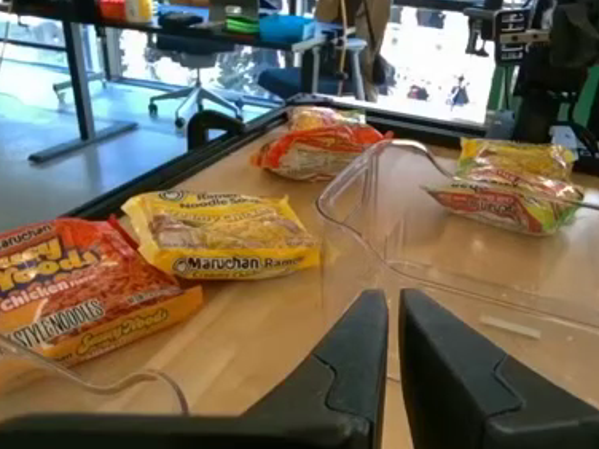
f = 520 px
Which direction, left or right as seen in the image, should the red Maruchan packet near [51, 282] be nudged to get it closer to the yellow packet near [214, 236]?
right

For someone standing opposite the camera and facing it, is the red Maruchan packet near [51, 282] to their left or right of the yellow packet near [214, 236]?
right

